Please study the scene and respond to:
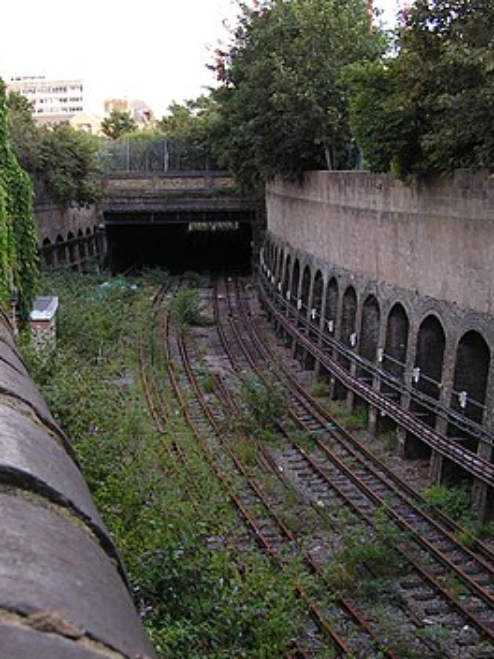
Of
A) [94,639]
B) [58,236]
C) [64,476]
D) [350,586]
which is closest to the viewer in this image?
[94,639]

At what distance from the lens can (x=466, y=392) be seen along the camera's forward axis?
16.8 meters

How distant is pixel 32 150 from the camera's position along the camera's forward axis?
3893 cm

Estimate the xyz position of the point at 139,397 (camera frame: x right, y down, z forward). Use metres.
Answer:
(-2.22, 1.41, 20.69)

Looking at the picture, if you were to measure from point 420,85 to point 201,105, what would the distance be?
145ft

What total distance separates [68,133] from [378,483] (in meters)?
29.3

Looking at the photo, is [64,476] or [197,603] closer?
[64,476]

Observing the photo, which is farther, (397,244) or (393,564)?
(397,244)

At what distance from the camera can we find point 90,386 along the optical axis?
14052mm

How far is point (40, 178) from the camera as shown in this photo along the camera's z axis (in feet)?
129

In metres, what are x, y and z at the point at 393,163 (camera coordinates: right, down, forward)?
(2.71, -3.07, 18.94)

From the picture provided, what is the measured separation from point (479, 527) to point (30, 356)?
6708mm

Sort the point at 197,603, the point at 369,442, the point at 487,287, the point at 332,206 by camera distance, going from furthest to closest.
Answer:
the point at 332,206, the point at 369,442, the point at 487,287, the point at 197,603

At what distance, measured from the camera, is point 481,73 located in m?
14.7

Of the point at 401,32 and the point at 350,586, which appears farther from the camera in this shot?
the point at 401,32

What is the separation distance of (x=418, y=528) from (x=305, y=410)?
7577 mm

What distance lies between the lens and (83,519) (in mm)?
1095

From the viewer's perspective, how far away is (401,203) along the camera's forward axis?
66.7 feet

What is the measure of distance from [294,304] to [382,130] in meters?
13.4

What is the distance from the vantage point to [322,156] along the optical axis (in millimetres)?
29749

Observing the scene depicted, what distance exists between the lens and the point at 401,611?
37.9ft

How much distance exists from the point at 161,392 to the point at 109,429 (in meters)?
9.08

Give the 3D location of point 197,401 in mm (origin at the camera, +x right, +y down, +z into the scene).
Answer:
(-1053, 1528, 21312)
